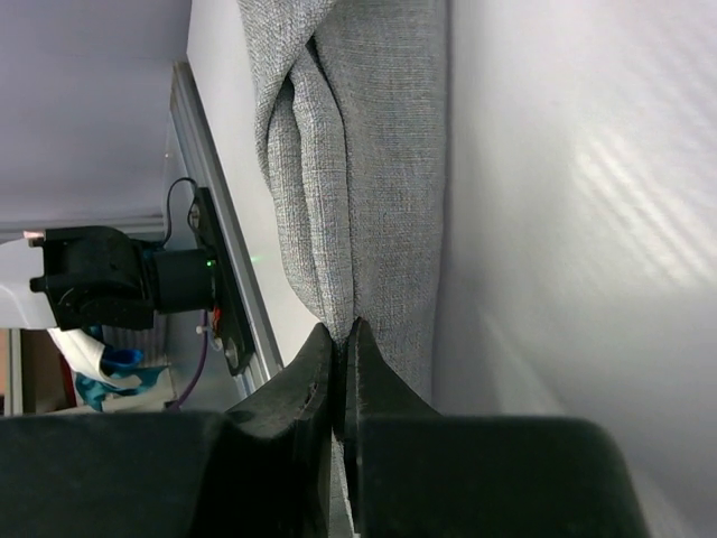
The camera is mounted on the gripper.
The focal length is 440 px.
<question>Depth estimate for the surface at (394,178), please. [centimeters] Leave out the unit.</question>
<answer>14.6</answer>
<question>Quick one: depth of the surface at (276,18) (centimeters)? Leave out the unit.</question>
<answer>12.6</answer>
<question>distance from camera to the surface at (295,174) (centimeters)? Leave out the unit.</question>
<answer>13.2</answer>
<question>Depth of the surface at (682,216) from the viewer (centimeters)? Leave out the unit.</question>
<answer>10.0</answer>
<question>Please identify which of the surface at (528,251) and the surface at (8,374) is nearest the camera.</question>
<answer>surface at (528,251)</answer>
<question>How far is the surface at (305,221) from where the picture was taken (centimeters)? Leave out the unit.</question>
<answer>13.3</answer>
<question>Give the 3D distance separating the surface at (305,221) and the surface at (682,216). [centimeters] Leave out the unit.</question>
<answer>9.6</answer>
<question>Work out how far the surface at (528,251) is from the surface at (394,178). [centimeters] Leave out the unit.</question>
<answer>4.8</answer>
